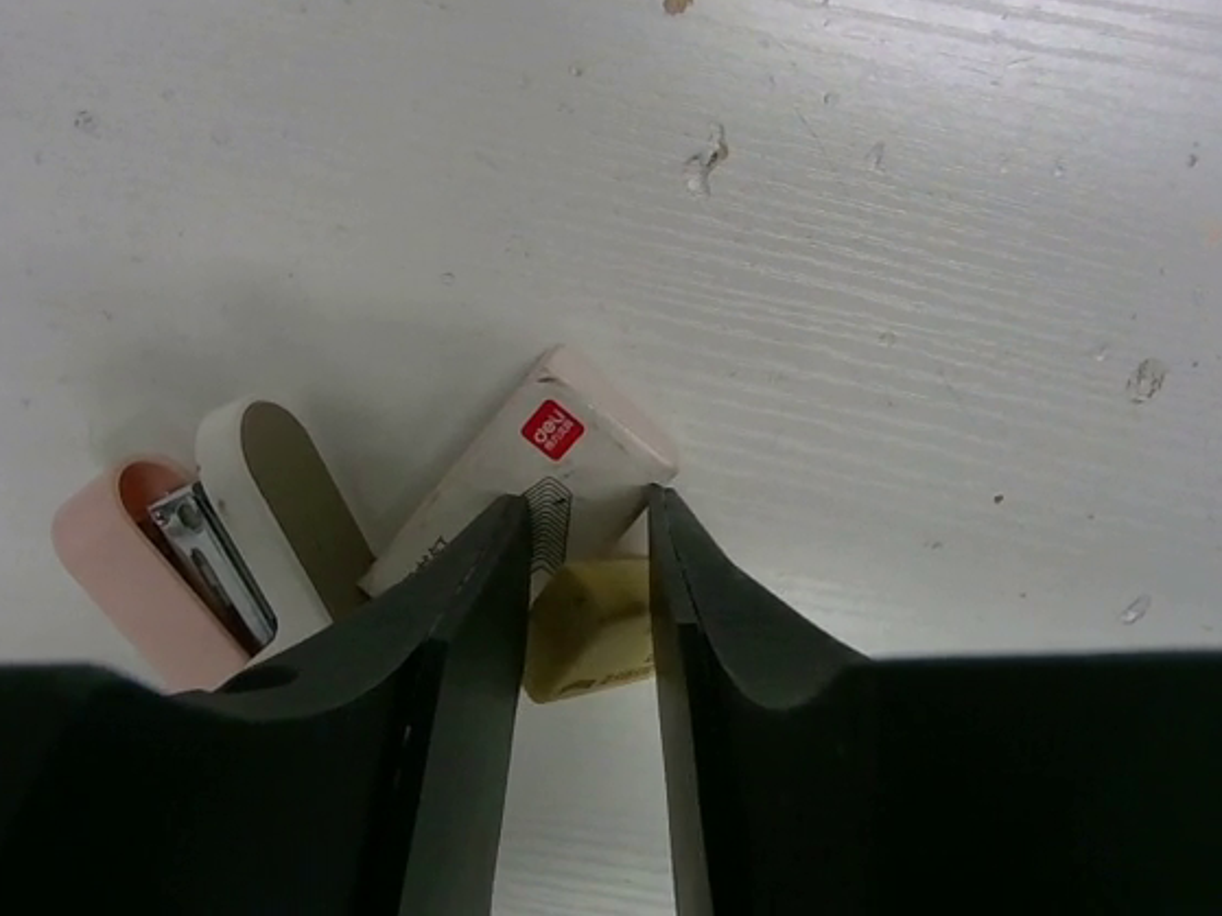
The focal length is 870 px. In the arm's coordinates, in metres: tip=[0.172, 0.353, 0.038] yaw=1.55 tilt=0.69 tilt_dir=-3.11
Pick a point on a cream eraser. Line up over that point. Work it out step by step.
Cream eraser: at (567, 444)
Where the gripper would land: (591, 499)
Gap right in the picture ≈ -0.004 m
Gap up in the picture ≈ 0.010 m
Picture right, in the arm's axes = (cos(yaw), sin(yaw)) = (cos(1.55), sin(1.55)) = (0.021, 1.000)
Picture up, in the arm's axes = (-sin(yaw), cos(yaw)) = (-1.000, 0.021)
Move = gap right × picture right + gap up × picture up = -0.004 × (0.021, 1.000) + 0.010 × (-1.000, 0.021) = (-0.010, -0.004) m
Goal = tip + move = (0.172, 0.353) + (-0.010, -0.004) = (0.162, 0.349) m
Length of the move = √((-0.010)² + (-0.004)²) = 0.011 m
Lined up already (within 0.02 m)? 0.011 < 0.02, so yes
